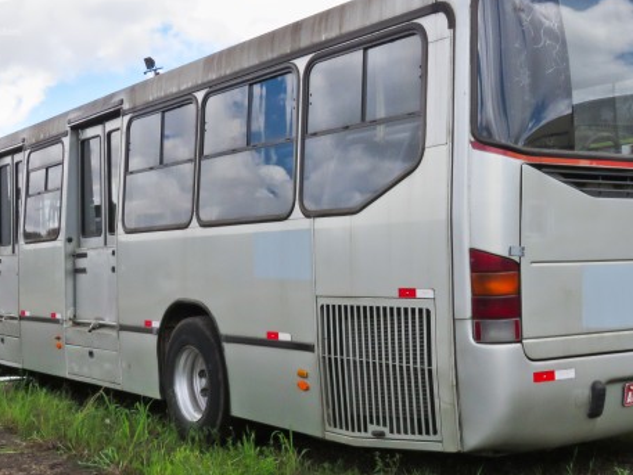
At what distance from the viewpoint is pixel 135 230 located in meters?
7.99

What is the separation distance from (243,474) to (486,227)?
2.24 meters

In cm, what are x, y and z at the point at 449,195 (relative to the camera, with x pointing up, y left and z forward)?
(22, -71, 487)

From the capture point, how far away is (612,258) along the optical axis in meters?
5.16

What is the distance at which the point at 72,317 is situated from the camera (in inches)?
359

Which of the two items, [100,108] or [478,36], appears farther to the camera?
[100,108]

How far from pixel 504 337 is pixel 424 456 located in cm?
175

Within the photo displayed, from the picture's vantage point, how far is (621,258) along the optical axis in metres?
5.19

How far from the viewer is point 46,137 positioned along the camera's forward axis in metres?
9.85

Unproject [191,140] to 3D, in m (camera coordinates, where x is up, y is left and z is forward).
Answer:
(0.77, 0.99, 7.30)

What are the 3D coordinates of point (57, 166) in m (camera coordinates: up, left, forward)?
(0.73, 2.69, 9.60)

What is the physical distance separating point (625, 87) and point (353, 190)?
1721 mm

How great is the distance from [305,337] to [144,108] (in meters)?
3.14

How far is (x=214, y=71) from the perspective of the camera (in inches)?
280

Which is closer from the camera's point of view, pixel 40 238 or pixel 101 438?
pixel 101 438

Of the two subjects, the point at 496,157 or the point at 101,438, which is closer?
the point at 496,157

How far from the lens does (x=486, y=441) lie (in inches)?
186

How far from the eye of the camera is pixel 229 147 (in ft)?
22.4

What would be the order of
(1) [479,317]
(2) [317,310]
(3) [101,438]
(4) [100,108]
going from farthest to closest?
1. (4) [100,108]
2. (3) [101,438]
3. (2) [317,310]
4. (1) [479,317]

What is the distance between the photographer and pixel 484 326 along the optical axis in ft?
15.5

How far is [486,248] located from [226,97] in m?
2.92

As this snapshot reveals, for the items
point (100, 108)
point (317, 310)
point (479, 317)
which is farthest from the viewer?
point (100, 108)

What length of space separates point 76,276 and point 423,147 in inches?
201
